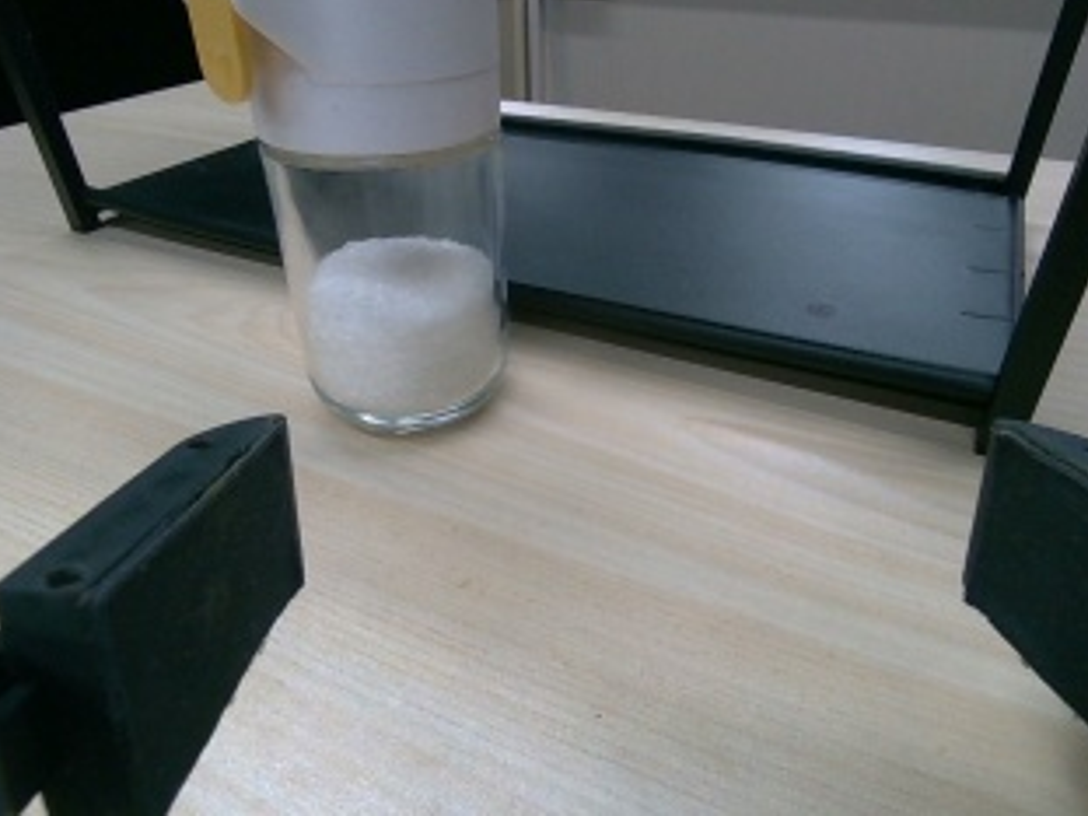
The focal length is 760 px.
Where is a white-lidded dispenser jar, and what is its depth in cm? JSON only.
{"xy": [372, 47], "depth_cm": 15.5}
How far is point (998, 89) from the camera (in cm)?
140.5
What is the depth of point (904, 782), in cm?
13.3
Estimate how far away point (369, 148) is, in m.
0.167
